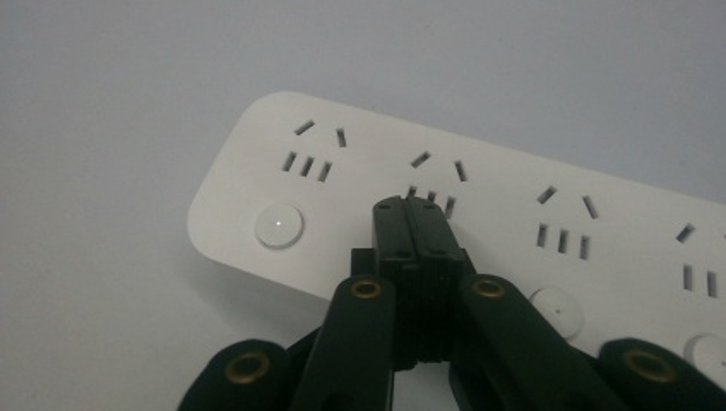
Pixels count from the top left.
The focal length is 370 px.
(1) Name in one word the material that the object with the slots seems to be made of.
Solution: Plastic
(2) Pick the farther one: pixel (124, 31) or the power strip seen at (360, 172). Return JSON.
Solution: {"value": "pixel (124, 31)"}
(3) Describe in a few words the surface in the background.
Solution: A plain, pale grey surface
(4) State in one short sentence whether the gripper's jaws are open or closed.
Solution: The gripper is closed.
